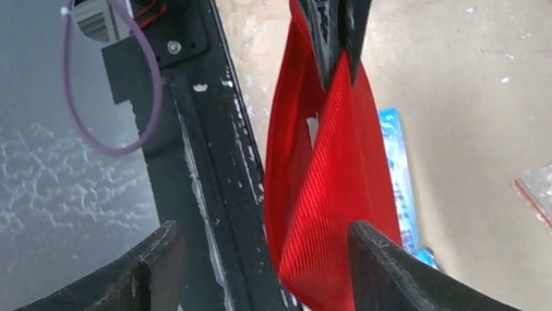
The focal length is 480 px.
Distance from the jaw tips to the red pouch @ <327, 175> along the approach axis? Reply in plain English.
Around 17 millimeters to go.
Hey, is the hand aimed at the red pouch @ <327, 175> to within about 10 millimeters? Yes or no?
No.
